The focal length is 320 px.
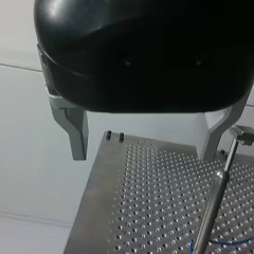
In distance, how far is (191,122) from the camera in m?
1.248

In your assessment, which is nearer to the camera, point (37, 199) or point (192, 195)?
point (192, 195)

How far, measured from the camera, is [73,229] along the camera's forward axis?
408 millimetres

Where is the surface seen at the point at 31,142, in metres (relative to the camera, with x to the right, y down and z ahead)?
(-0.392, 0.063, 1.308)

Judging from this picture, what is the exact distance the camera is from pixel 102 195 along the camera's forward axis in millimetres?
497

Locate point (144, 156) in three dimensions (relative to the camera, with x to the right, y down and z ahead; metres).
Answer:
(0.036, 0.063, 0.665)

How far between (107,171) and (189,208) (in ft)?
0.514

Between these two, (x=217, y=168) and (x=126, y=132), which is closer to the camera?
(x=217, y=168)

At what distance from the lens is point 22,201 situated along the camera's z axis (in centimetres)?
141.4

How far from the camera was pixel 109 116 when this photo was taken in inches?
49.48

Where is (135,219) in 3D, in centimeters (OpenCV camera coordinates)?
(1.1, 13.1, 45.2)

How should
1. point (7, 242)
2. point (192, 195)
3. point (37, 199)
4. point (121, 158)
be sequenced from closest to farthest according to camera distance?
point (192, 195), point (121, 158), point (7, 242), point (37, 199)

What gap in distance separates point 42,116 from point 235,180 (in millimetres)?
847

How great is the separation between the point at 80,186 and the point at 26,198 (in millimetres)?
253

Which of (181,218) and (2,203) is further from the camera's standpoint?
(2,203)

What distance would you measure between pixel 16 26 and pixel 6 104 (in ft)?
1.178

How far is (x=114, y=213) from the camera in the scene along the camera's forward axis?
45.8cm

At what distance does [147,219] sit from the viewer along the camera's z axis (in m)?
0.457

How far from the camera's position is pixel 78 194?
54.79 inches

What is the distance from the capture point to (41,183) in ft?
4.522

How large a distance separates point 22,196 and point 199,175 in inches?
39.53

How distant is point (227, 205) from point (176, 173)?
0.390 ft

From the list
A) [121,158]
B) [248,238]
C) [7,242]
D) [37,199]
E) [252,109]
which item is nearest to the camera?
[248,238]
